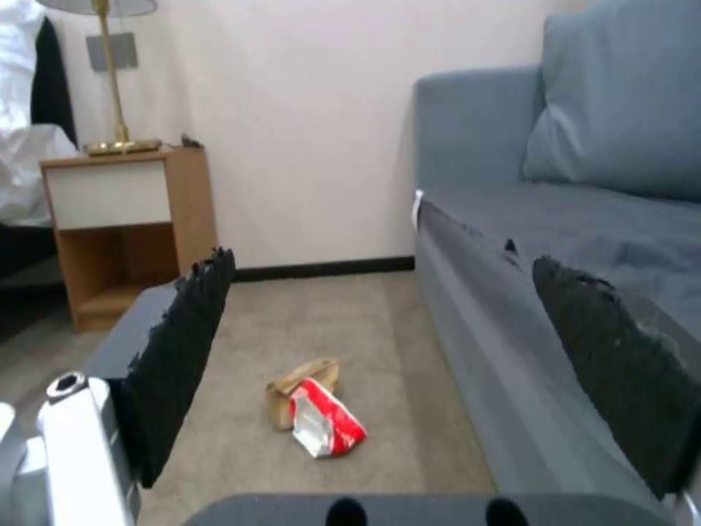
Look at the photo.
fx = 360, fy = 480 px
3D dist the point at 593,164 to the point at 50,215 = 166.6 cm
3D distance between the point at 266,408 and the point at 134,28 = 123.0 cm
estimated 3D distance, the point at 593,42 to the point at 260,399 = 115.1 cm
